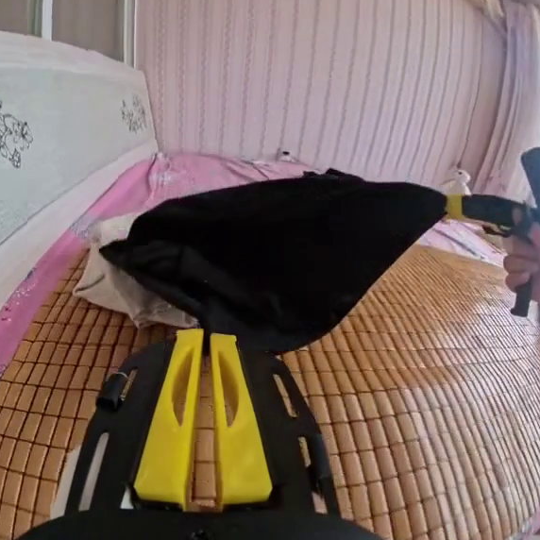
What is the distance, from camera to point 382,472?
0.32 m

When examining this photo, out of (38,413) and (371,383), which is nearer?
(38,413)

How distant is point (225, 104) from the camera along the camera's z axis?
193.0 cm

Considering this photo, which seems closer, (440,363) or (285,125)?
(440,363)

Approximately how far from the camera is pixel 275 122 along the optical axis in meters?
2.08

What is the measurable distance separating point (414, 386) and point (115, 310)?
2.064ft

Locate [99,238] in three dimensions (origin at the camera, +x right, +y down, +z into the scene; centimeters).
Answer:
(-40.2, -9.4, 56.0)

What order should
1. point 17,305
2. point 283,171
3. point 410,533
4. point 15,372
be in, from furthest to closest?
1. point 283,171
2. point 17,305
3. point 15,372
4. point 410,533

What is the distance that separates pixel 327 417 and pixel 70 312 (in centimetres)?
54.9

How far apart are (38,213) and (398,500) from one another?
1.02 meters

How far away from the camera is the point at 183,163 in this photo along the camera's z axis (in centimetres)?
165.8

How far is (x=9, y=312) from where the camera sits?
402 mm

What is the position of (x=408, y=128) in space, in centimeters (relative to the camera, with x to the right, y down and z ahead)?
(132.8, -135.5, 223.7)

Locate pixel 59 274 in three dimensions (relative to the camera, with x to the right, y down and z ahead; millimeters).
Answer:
(-534, -15, 546)

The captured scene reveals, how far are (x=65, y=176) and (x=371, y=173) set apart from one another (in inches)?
96.64

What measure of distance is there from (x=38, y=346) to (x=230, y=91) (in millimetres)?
2182

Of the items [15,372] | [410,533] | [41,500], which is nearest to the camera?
[41,500]

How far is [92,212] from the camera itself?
0.83m

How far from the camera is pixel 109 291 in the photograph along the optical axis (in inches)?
18.99

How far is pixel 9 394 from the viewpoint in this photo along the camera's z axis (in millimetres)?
267

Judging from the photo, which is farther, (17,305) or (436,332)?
(436,332)

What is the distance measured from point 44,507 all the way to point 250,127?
2.41m

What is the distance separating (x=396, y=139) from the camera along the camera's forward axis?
2.28 meters
